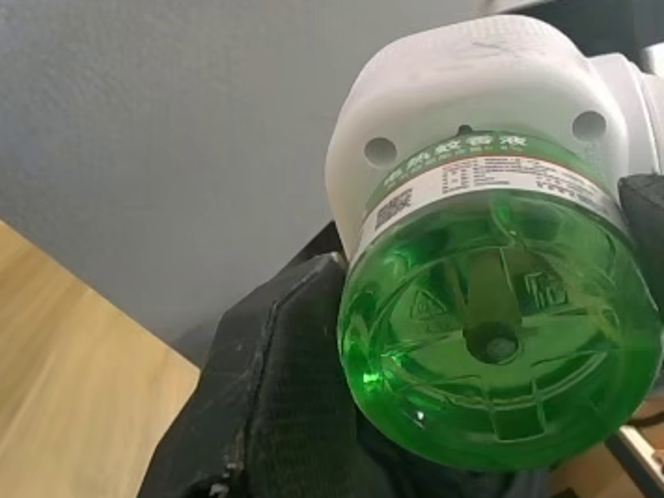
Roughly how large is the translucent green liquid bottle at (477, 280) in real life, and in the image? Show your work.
True span ≈ 4.8 cm
Endpoints: (428, 149), (546, 464)
Apparent span = √((546 − 428)² + (464 − 149)²) = 336 px
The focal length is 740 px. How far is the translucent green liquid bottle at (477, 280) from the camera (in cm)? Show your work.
Distance from the camera = focal length × true span ÷ apparent span = 740 × 4.8 ÷ 336 = 10.6 cm
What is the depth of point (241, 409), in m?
0.070
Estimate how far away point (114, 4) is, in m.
0.663
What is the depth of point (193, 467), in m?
0.066
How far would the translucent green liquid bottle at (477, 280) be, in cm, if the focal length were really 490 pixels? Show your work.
Distance from the camera = focal length × true span ÷ apparent span = 490 × 4.8 ÷ 336 = 7.0 cm
